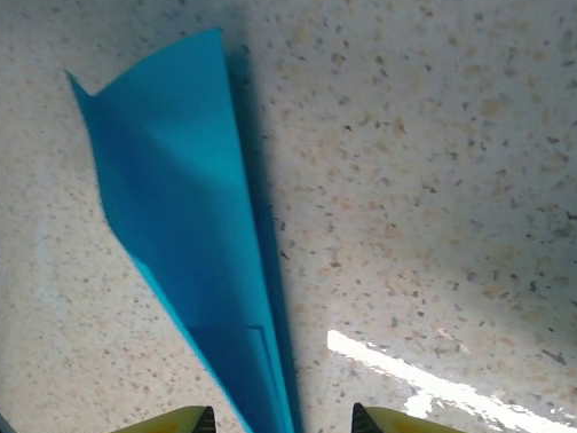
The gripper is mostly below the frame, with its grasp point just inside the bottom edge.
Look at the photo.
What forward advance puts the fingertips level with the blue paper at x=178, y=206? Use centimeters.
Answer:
~9.9 centimeters
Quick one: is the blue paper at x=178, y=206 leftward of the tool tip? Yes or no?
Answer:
yes
